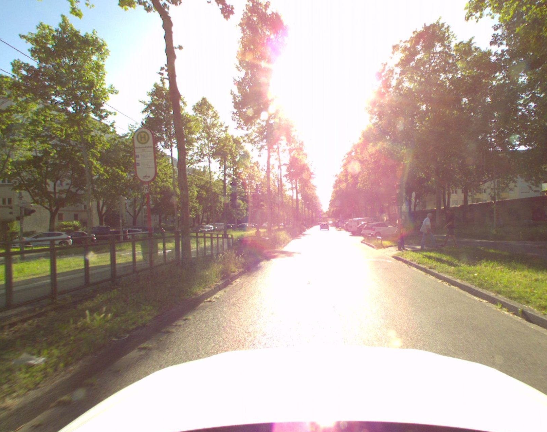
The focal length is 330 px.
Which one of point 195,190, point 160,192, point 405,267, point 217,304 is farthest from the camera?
point 195,190

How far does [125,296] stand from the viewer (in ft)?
19.6

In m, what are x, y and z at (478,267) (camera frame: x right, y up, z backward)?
(5.46, -1.35, -8.08)

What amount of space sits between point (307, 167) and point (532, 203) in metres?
34.7

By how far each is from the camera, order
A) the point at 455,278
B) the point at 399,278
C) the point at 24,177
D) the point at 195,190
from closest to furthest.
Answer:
the point at 455,278, the point at 399,278, the point at 24,177, the point at 195,190

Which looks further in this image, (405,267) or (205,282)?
(405,267)

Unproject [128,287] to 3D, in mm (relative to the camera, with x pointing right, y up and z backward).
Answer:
(-2635, -1308, -6546)

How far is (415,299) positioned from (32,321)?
6.06 m

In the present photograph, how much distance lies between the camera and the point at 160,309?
213 inches

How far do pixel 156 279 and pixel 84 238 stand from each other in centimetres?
179

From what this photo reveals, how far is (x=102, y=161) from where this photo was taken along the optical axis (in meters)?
41.2

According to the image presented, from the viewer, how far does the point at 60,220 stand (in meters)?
57.8

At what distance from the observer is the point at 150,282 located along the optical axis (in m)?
7.09

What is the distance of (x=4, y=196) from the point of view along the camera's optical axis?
47.3 metres

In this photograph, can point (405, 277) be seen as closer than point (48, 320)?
No

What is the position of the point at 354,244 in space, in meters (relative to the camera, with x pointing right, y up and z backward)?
(5.71, -1.92, -22.35)

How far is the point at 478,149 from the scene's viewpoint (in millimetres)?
24601

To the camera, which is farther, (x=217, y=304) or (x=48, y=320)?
(x=217, y=304)

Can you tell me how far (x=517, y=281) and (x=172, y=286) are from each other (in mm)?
7066

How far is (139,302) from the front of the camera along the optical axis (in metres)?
5.82

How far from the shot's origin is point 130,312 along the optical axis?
16.6ft

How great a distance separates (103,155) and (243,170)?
24208 mm

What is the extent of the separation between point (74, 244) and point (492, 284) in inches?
303
